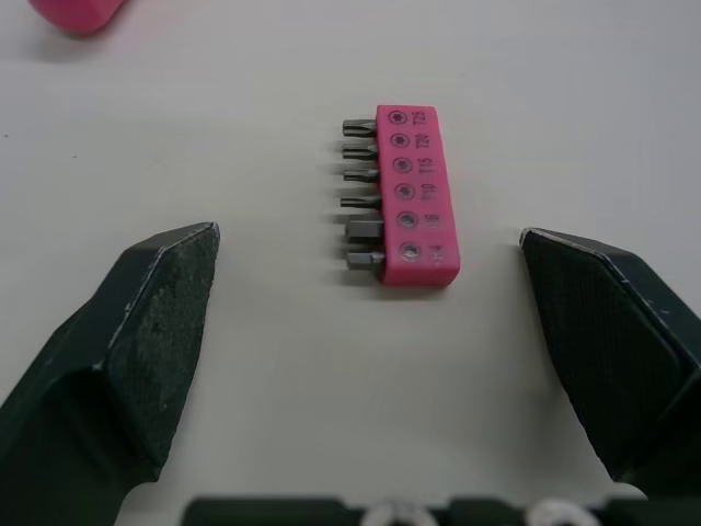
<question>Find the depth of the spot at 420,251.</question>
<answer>8.9 cm</answer>
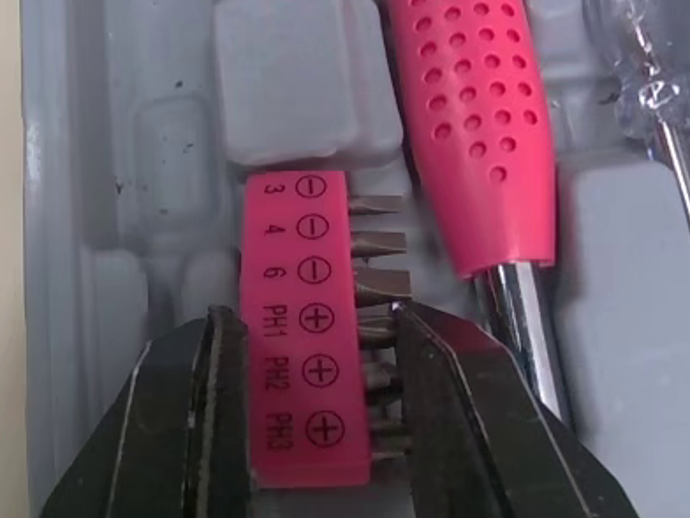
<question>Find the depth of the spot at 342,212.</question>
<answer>10.3 cm</answer>
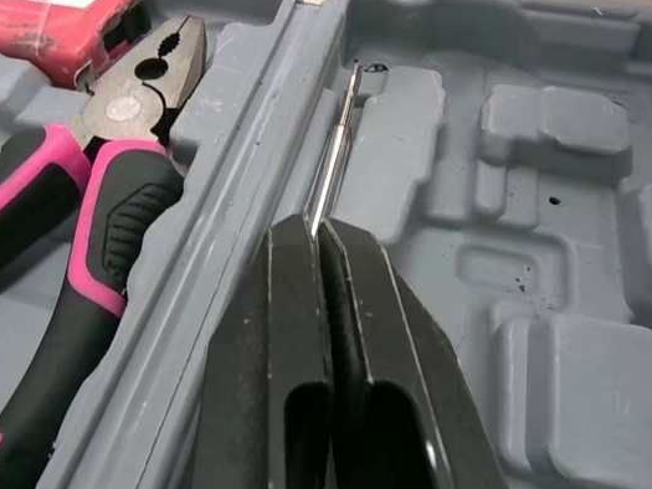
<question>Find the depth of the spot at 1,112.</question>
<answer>12.6 cm</answer>
